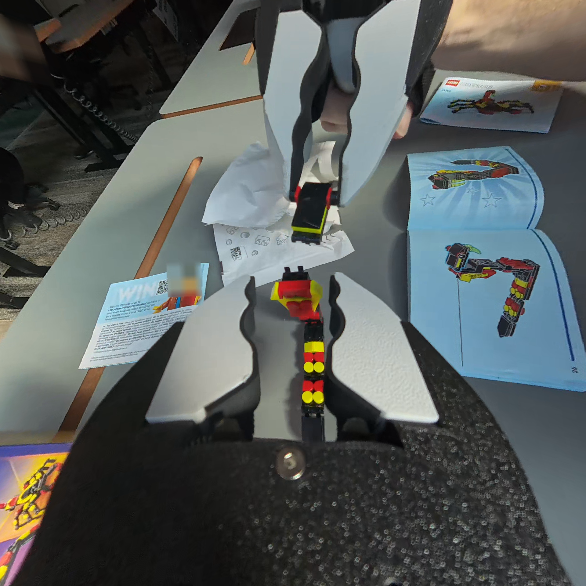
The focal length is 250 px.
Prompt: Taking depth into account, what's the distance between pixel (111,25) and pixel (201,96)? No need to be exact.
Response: Approximately 91 inches

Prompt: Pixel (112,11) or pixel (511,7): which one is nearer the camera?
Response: Pixel (511,7)

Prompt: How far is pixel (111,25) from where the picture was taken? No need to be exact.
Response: Approximately 71 inches

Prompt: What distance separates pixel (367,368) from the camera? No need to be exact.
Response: Approximately 3 inches

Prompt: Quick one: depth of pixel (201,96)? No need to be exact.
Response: Approximately 20 inches

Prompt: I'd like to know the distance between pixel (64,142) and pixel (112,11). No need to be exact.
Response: Approximately 59 inches

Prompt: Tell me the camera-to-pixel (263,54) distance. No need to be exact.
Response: Approximately 5 inches

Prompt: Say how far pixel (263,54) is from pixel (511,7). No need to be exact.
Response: Approximately 8 inches

